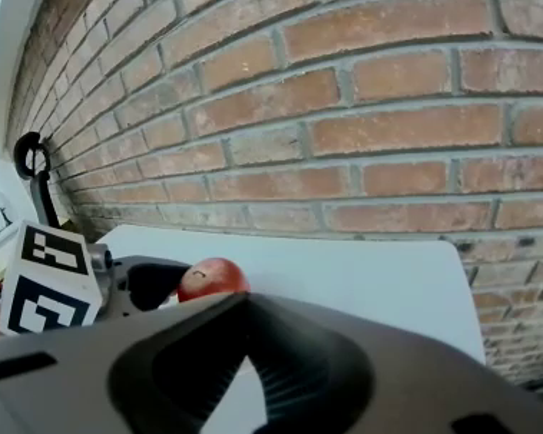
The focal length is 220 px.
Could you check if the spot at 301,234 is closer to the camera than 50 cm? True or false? True
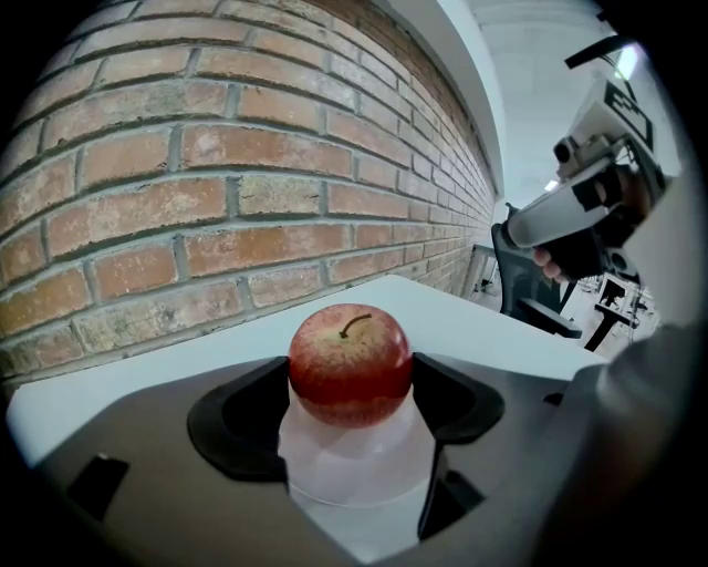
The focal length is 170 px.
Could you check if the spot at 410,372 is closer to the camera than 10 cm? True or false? True
